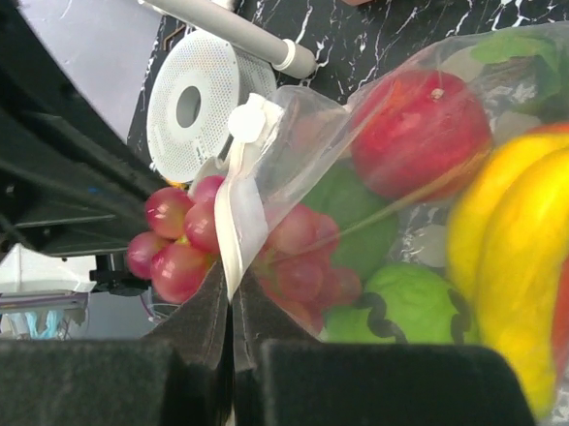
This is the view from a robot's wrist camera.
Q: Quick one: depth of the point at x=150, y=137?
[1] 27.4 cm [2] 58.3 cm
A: [2] 58.3 cm
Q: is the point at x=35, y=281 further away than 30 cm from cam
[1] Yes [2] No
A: [1] Yes
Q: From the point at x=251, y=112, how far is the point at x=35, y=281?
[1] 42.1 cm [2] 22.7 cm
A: [1] 42.1 cm
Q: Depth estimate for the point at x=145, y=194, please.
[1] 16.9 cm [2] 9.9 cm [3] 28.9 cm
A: [1] 16.9 cm
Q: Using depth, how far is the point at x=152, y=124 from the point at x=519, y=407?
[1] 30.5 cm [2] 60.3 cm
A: [2] 60.3 cm
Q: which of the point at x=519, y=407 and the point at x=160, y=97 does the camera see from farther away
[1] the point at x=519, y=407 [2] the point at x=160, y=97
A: [2] the point at x=160, y=97
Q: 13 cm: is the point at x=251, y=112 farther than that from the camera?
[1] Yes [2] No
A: [1] Yes
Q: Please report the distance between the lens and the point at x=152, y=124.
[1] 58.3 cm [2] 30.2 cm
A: [1] 58.3 cm
